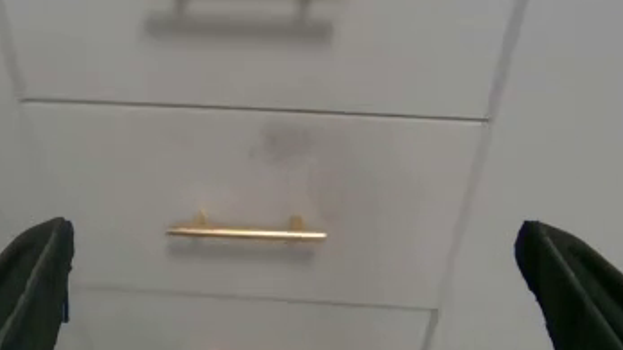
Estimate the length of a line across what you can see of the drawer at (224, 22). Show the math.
True span ≈ 39.2 cm
Endpoints: (8, 22), (505, 22)
Apparent span = 505 − 8 = 497 px
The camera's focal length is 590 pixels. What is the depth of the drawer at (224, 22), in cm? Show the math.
Distance from the camera = focal length × true span ÷ apparent span = 590 × 39.2 ÷ 497 = 46.5 cm
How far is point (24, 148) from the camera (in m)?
0.549
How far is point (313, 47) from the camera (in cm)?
47.4
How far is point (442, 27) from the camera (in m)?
0.458
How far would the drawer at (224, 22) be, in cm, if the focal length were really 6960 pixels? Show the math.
Distance from the camera = focal length × true span ÷ apparent span = 6960 × 39.2 ÷ 497 = 549.0 cm
